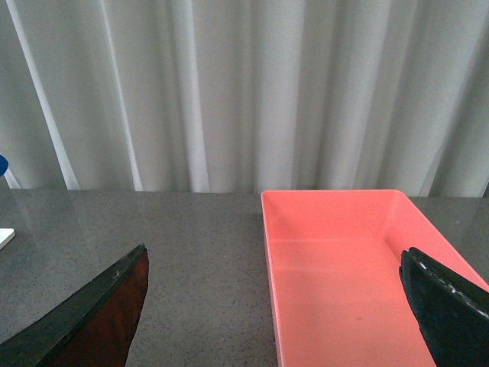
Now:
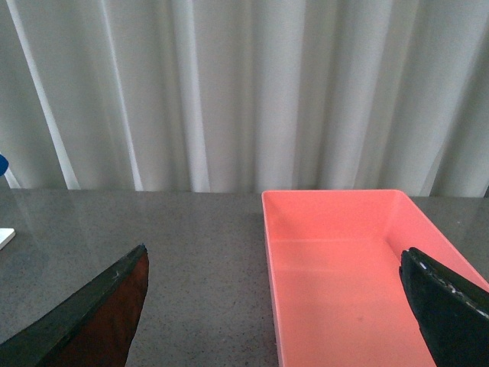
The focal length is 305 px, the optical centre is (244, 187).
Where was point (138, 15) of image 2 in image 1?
[138, 16]
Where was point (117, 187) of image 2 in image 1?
[116, 187]
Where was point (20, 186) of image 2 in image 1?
[19, 186]
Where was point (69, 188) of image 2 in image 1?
[68, 188]
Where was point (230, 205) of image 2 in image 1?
[229, 205]
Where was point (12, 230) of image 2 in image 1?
[12, 230]
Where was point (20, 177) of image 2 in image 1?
[19, 178]
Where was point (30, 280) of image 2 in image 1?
[30, 281]
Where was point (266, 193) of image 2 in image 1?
[265, 193]
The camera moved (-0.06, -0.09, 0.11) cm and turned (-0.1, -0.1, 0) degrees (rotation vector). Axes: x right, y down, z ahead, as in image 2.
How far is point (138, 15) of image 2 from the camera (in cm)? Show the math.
In image 1: (138, 16)
Lens distortion: small
With the camera's turn undone = (138, 16) rotated by (0.1, 0.1, 0) degrees = (138, 15)
Shift in x = 138 - 138 = 0 px, too small to triangulate
Estimated depth ≈ 54.0 cm
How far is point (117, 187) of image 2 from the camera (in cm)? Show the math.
In image 1: (116, 187)
Lens distortion: small
With the camera's turn undone = (116, 187) rotated by (0.1, 0.1, 0) degrees = (117, 186)
Shift in y = 186 - 187 = -1 px, too small to triangulate
Estimated depth ≈ 75.4 cm
